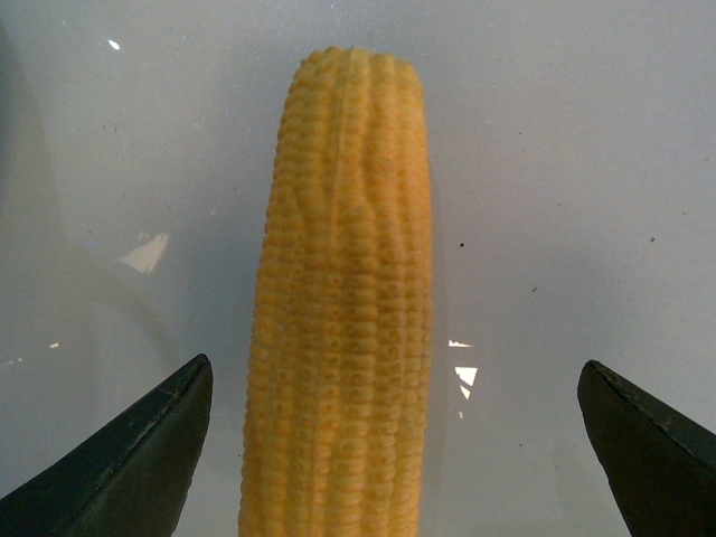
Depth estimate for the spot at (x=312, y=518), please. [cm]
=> 10.4 cm
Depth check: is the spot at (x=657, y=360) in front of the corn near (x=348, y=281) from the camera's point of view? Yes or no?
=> No
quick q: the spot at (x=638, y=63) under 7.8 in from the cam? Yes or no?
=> Yes
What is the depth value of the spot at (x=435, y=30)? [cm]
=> 15.3 cm
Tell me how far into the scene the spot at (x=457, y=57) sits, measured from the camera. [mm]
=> 153 mm
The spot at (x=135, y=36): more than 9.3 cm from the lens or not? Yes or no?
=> Yes
